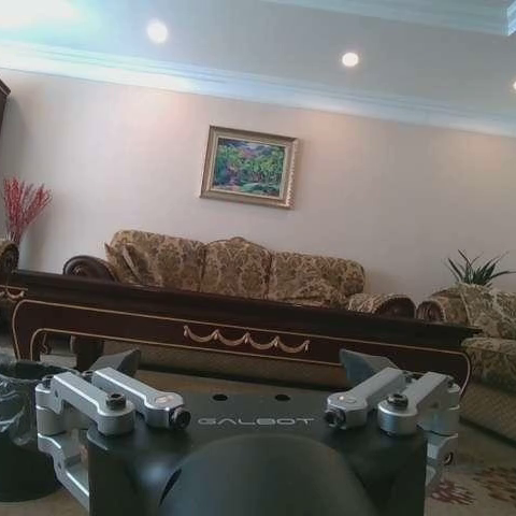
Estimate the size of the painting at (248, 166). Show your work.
Actual span ≈ 78.6 cm
Opposite edges: (206, 161), (294, 173)
Apparent span = √((294 - 206)² + (173 - 161)²) = 89 px
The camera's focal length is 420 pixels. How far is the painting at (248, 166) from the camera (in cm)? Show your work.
Depth = focal length × actual span / apparent span = 420 × 78.6 / 89 = 370.9 cm
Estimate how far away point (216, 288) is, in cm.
316.9
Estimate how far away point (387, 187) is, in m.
3.77
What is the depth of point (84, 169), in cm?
365.8
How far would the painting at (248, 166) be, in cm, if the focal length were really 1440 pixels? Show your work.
Depth = focal length × actual span / apparent span = 1440 × 78.6 / 89 = 1271.7 cm
